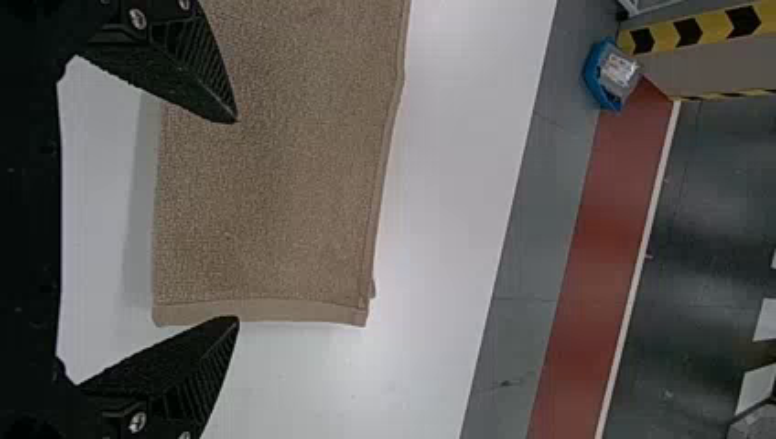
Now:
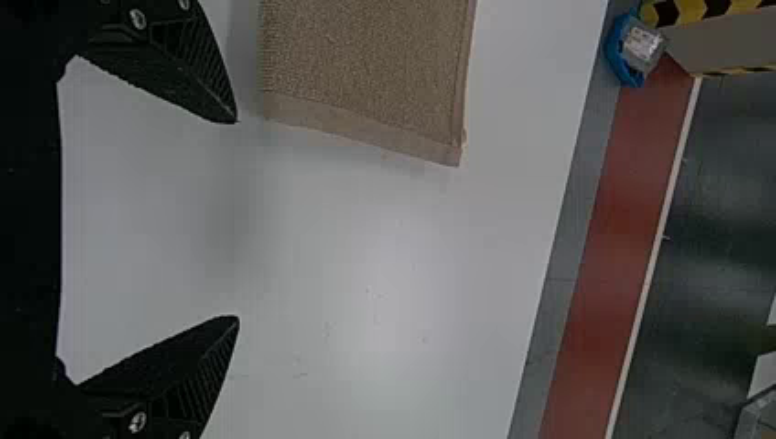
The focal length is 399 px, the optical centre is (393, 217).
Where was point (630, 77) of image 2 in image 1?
[608, 101]
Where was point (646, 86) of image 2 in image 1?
[625, 110]
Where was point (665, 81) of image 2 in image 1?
[644, 105]
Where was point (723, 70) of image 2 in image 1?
[701, 95]
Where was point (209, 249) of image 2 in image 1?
[116, 330]
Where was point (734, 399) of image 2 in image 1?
[722, 416]
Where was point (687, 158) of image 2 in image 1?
[668, 178]
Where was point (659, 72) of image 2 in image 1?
[637, 96]
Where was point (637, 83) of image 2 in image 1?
[616, 107]
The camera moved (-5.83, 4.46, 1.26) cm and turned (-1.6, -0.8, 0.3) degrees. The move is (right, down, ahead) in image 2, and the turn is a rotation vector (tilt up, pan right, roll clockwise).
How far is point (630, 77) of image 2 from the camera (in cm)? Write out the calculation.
In image 1: (608, 101)
Lens distortion: small
Corrected for the turn = (608, 101) rotated by (1.6, 0.8, -0.3) degrees = (616, 87)
Shift in x = 616 - 630 = -14 px
Pixels from centre = 616 - 393 = 223 px
Depth = (focal length · move right - pixels from centre · move ahead) / shift = (399 · (-5.83) - 223 · 1.26) / (-14) = (-2326.17 - 280.98) / (-14) = -2607.15 / (-14) = 186.2 cm
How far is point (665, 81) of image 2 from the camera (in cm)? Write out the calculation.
In image 1: (644, 105)
Lens distortion: small
Corrected for the turn = (644, 105) rotated by (1.6, 0.8, -0.3) degrees = (653, 90)
Shift in x = 653 - 665 = -12 px
Pixels from centre = 653 - 393 = 260 px
Depth = (focal length · move right - pixels from centre · move ahead) / shift = (399 · (-5.83) - 260 · 1.26) / (-12) = (-2326.17 - 327.6) / (-12) = -2653.77 / (-12) = 221.1 cm
